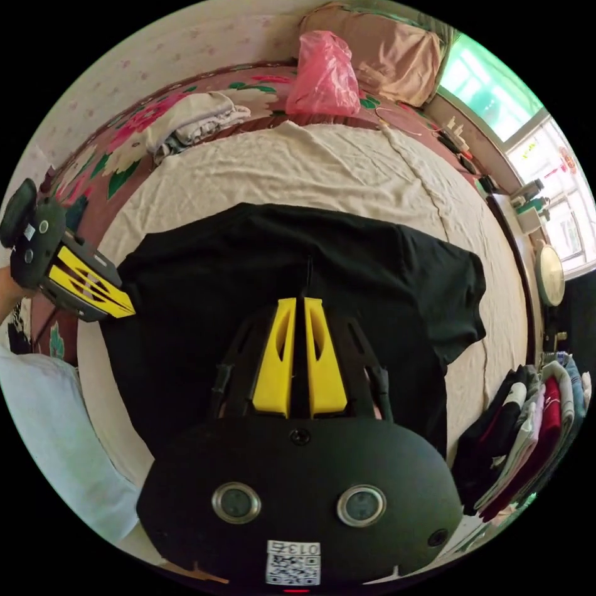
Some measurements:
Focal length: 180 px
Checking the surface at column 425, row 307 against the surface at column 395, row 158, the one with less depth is the surface at column 425, row 307.
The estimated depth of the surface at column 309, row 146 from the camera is 0.234 metres.
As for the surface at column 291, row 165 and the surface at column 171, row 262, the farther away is the surface at column 291, row 165.
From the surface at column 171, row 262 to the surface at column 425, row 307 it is 0.331 metres.
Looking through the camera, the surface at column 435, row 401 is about 0.178 metres away.
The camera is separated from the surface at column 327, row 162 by 0.233 metres.
